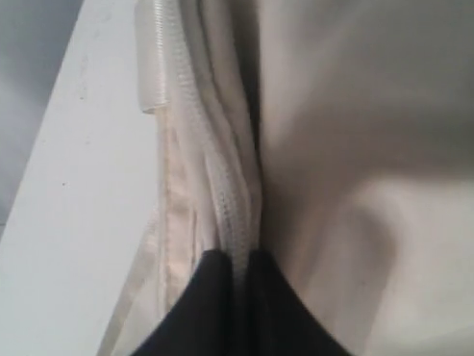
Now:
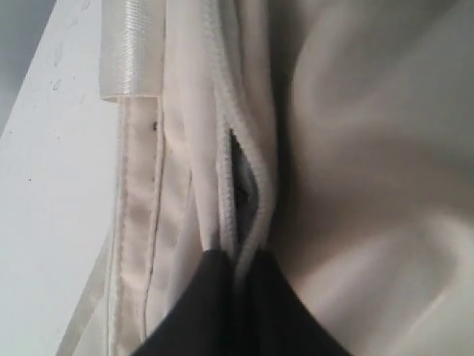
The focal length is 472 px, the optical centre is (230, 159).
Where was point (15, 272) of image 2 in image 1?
[57, 274]
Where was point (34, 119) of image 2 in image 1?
[64, 129]
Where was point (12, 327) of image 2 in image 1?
[57, 325]
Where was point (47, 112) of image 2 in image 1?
[77, 121]
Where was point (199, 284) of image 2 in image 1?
on the gripper
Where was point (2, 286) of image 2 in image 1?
[45, 287]
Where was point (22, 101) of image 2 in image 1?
[52, 112]
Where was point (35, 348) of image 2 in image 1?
[81, 344]
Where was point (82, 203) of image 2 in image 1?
[116, 205]
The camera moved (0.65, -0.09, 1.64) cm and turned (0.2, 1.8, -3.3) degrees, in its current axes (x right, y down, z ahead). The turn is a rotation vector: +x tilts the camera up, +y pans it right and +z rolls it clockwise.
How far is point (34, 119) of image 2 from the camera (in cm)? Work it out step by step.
Same point in image 1: (64, 129)
Lens distortion: small
Without the rotation = (64, 129) rotated by (-0.2, -1.8, 3.3) degrees = (49, 120)
Disparity in x = 49 - 34 = 15 px
Pixels from centre = 49 - 230 = -181 px
Depth = (focal length · move right - pixels from centre · move ahead) / disparity = (472 · 0.65 - (-181) · 1.64) / 15 = (306.8 - (-296.84)) / 15 = 603.64 / 15 = 40.2 cm
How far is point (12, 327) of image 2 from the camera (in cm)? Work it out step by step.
Same point in image 1: (57, 325)
Lens distortion: small
Without the rotation = (57, 325) rotated by (-0.2, -1.8, 3.3) degrees = (30, 318)
Disparity in x = 30 - 12 = 18 px
Pixels from centre = 30 - 230 = -200 px
Depth = (focal length · move right - pixels from centre · move ahead) / disparity = (472 · 0.65 - (-200) · 1.64) / 18 = (306.8 - (-328)) / 18 = 634.8 / 18 = 35.3 cm
